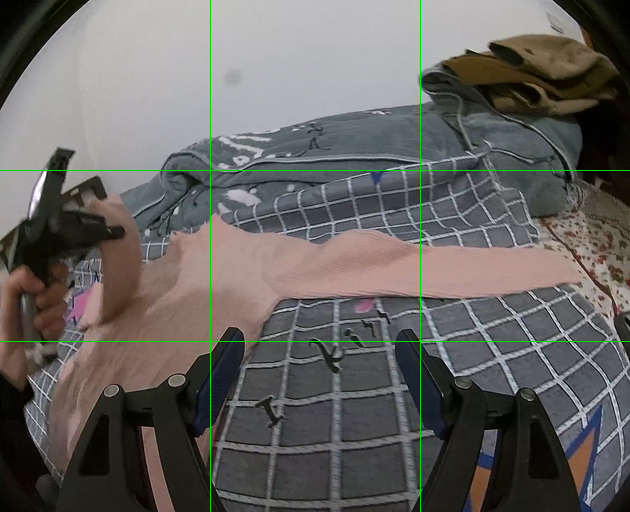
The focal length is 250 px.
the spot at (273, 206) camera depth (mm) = 409
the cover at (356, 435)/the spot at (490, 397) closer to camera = spot at (490, 397)
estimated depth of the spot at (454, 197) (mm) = 357
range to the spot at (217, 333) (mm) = 235
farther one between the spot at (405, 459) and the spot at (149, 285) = spot at (149, 285)
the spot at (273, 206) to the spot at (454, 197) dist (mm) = 306
